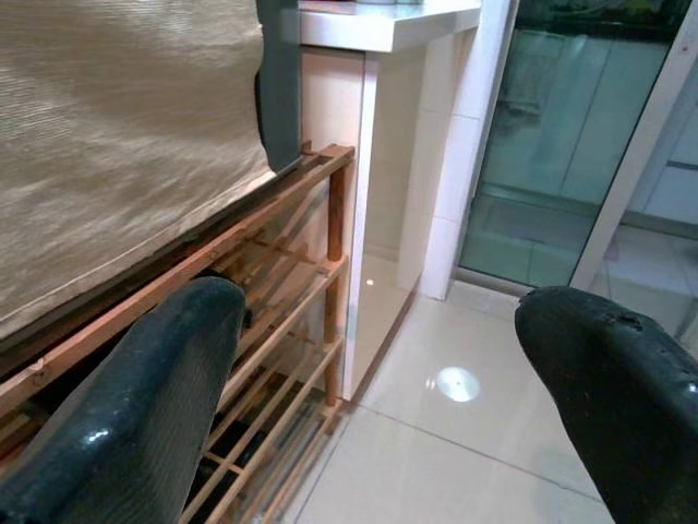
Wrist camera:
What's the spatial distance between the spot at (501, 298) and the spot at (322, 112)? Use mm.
Around 867 millimeters, point to point.
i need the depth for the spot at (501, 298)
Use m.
The spot at (501, 298) sits about 1.256 meters away.
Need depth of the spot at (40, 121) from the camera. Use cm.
24.2 centimeters from the camera.
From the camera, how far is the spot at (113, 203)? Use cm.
Approximately 29.8 centimeters.
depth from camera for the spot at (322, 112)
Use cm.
Roughly 60.7 centimeters from the viewpoint.
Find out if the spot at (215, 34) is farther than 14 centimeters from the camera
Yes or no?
Yes
